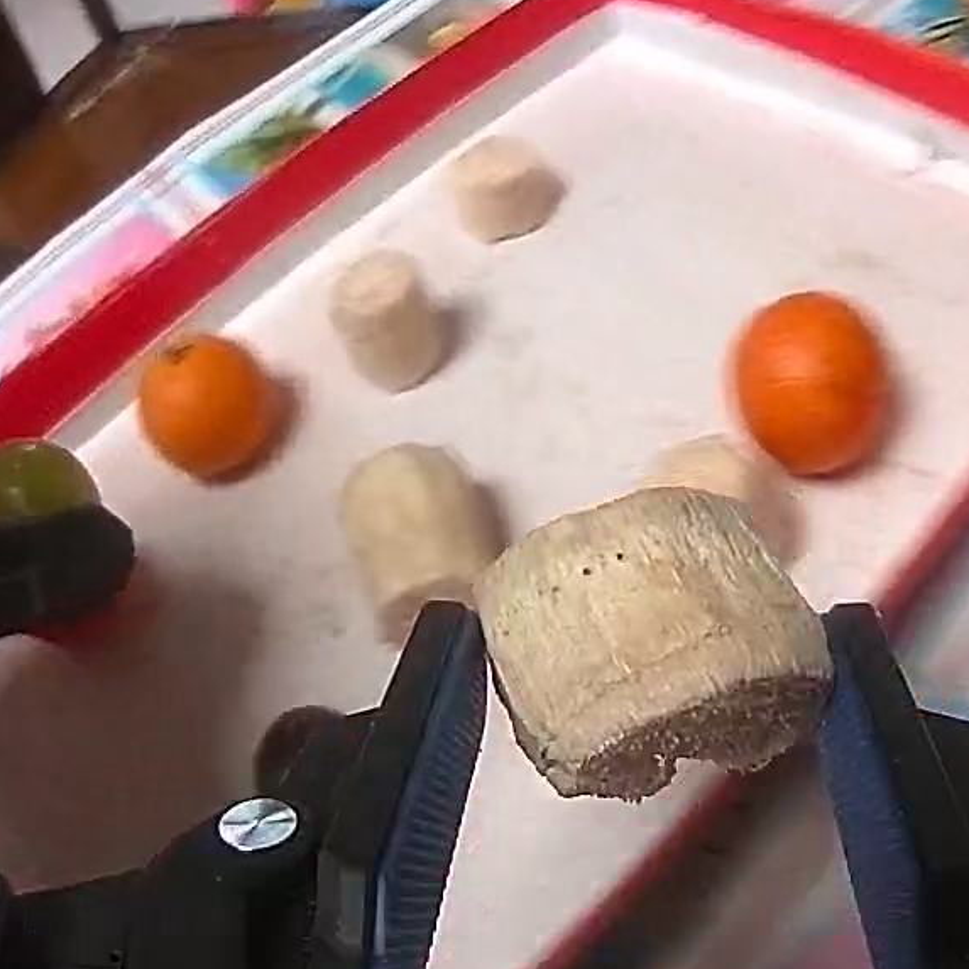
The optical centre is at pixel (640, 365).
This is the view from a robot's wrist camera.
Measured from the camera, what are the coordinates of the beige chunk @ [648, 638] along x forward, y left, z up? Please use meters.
(0.103, -0.001, -0.028)
